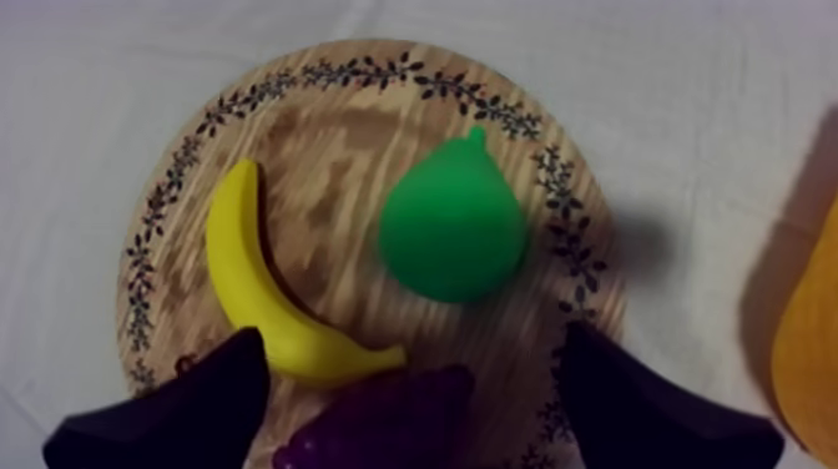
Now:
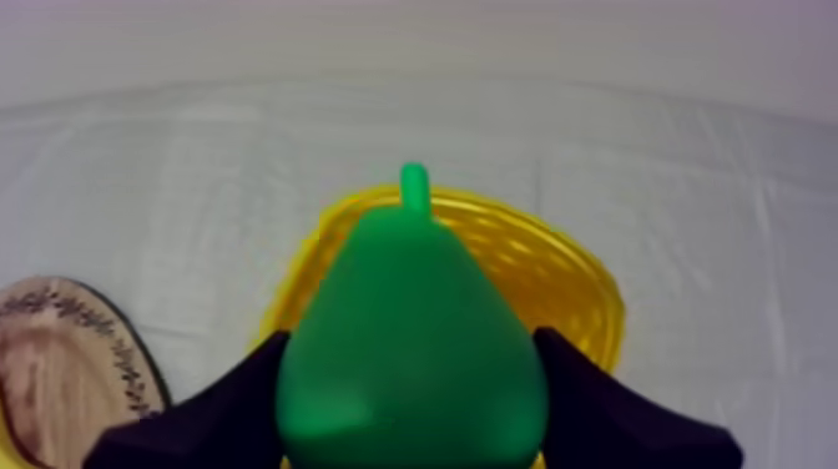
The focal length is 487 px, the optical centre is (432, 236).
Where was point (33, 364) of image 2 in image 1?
[341, 162]
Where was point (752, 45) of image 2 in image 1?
out of view
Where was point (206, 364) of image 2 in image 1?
[670, 210]
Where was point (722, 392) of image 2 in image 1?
out of view
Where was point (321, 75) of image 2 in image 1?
out of view
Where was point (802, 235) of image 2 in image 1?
out of view
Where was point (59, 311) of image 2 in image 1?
[422, 89]
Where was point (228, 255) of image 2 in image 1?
[702, 84]
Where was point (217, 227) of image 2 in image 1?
[685, 49]
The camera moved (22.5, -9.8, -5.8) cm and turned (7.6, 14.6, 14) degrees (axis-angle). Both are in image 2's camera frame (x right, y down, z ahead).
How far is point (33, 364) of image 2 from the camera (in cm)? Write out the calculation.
Match in image 1: (341, 162)
Lens distortion: too large to triangulate
Depth by eye ~ 30.4 cm
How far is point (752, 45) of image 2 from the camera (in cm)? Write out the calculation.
Match in image 1: out of view, so can't triangulate
Depth by eye ~ 34.7 cm
